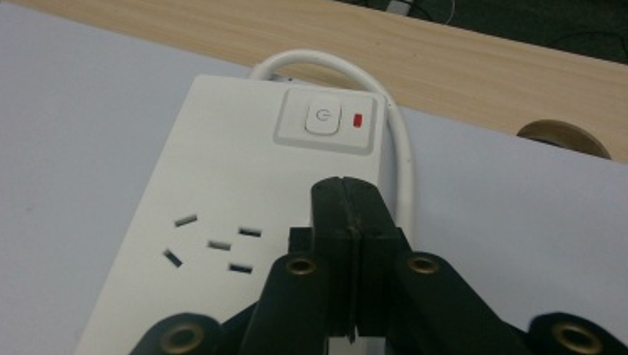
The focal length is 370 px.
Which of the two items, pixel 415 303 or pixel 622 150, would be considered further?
pixel 622 150

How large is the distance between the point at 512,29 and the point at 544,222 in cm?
121.4

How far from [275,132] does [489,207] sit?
94mm

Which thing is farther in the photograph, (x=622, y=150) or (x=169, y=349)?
(x=622, y=150)

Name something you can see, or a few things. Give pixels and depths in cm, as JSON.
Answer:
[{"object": "power strip", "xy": [231, 204], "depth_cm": 13.0}, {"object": "white switch", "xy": [320, 118], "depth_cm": 14.5}, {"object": "small red light", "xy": [359, 118], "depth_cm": 14.5}]

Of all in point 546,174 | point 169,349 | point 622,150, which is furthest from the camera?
point 622,150

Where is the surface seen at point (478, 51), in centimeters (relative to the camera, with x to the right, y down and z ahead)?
(10.4, -8.0, 23.4)

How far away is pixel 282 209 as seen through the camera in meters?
0.128

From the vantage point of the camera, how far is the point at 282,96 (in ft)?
0.504

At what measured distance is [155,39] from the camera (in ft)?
0.790

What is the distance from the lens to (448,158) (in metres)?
0.166

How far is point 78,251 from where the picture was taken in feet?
0.482

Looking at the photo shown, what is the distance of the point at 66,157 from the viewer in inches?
6.72

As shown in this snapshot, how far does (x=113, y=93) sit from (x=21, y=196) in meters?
0.066

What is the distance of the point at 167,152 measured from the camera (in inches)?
5.60

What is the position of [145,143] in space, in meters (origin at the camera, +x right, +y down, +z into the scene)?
(-0.081, -0.016, 0.174)

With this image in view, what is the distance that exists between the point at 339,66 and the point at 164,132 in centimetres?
9.3

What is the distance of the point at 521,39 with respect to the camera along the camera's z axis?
1.117m
